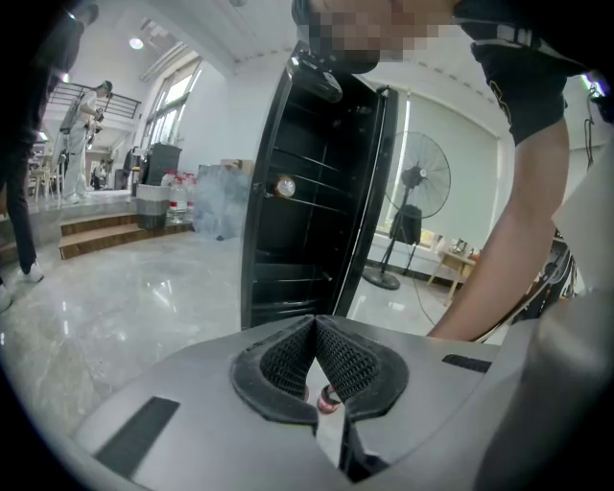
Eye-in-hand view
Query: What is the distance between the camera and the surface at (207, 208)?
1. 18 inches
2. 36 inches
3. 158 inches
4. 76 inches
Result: 4. 76 inches
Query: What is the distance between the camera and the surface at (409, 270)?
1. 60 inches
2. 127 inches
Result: 1. 60 inches
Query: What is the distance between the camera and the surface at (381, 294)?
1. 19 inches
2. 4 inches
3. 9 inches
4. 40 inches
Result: 4. 40 inches
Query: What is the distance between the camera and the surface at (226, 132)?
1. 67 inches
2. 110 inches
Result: 1. 67 inches
